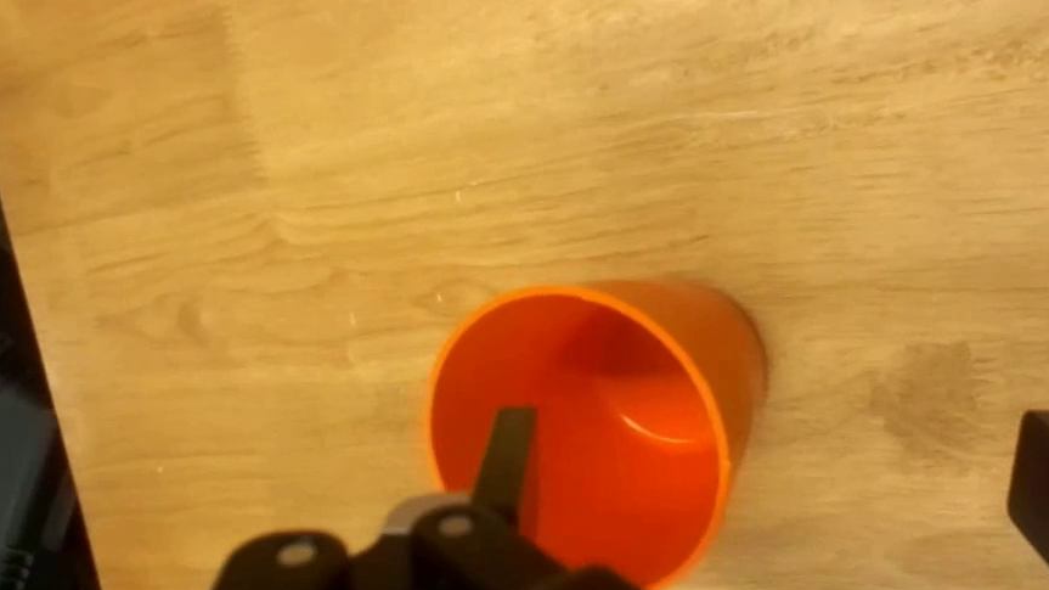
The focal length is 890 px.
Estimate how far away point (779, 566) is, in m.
0.280
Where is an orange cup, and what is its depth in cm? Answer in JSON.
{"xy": [631, 357], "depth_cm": 28.4}
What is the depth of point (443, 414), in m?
0.221
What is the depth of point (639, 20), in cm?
26.2
